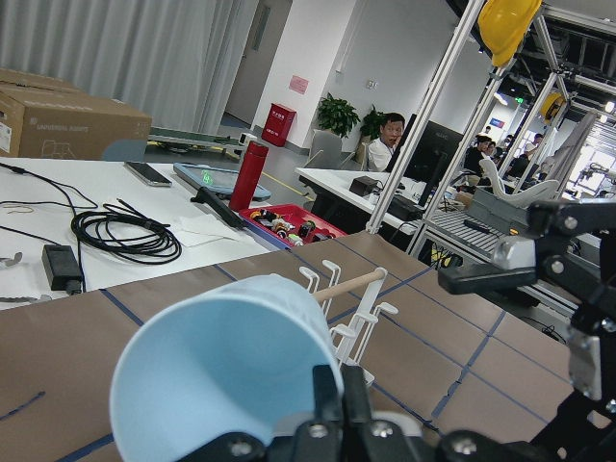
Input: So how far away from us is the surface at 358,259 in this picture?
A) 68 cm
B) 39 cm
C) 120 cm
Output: C
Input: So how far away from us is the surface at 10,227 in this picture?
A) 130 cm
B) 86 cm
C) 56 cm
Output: B
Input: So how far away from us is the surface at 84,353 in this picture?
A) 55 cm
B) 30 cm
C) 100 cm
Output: A
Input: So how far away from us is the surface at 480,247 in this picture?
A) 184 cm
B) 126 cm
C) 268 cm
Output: A
